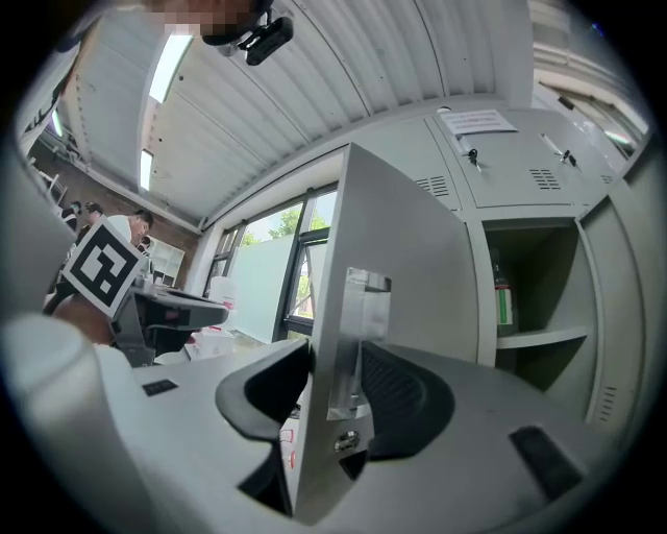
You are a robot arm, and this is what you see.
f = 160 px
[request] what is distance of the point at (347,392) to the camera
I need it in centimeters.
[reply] Somewhere near 9 cm.
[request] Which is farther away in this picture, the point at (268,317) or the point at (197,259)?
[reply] I'd go with the point at (197,259).
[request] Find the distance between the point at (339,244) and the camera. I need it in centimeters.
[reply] It's 11 cm away.
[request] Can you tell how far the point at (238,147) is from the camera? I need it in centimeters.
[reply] It's about 154 cm away.
